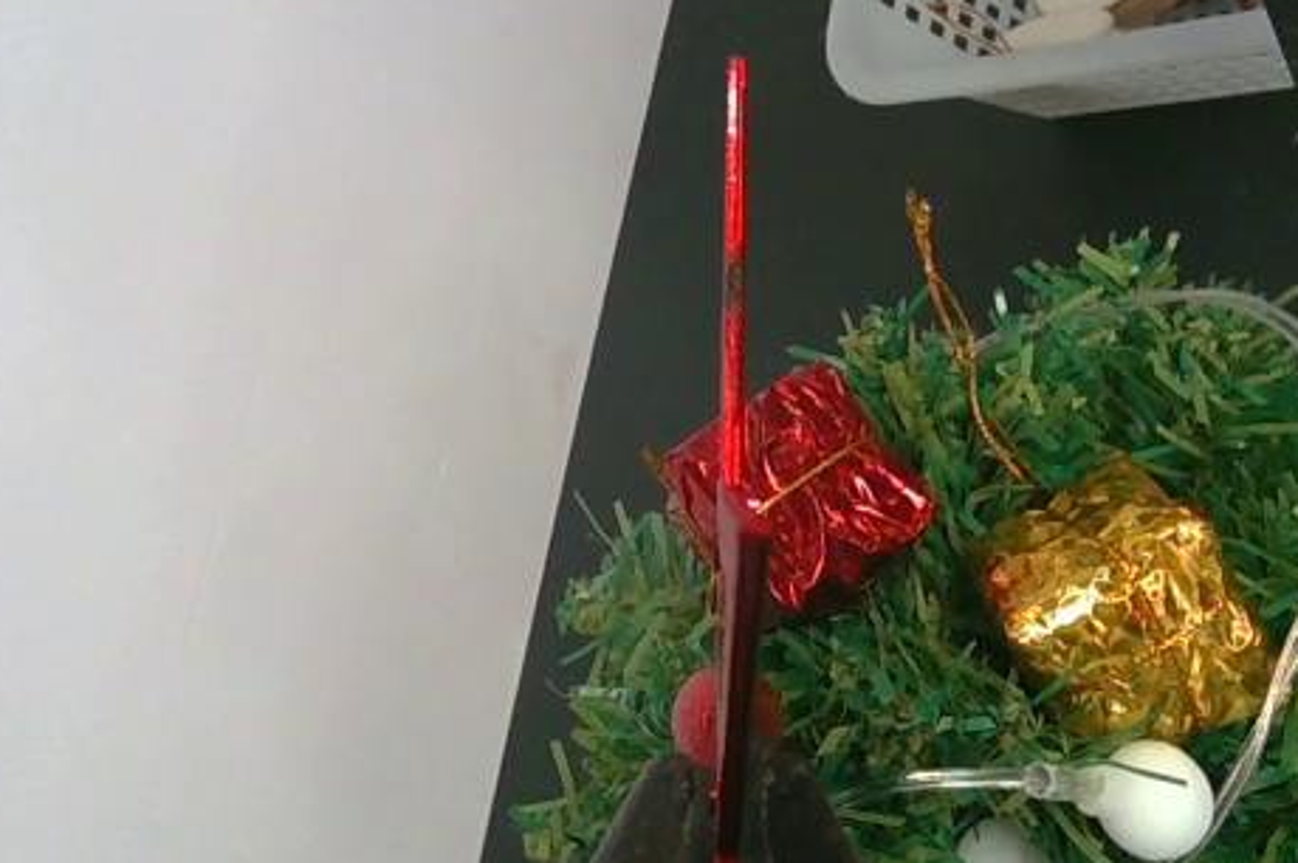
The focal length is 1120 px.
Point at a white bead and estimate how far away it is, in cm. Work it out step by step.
Position in the image: (1161, 813)
Edges: (1112, 759), (1198, 844)
Apparent span = √((1198 − 1112)² + (844 − 759)²) = 121 px
Physical span ≈ 1.6 cm
Depth = focal length × physical span ÷ apparent span = 1120 × 1.6 ÷ 121 = 14.8 cm
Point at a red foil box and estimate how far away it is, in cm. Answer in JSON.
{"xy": [842, 503], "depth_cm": 17.5}
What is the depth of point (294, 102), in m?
0.54
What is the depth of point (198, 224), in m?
0.52
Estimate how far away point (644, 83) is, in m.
0.70
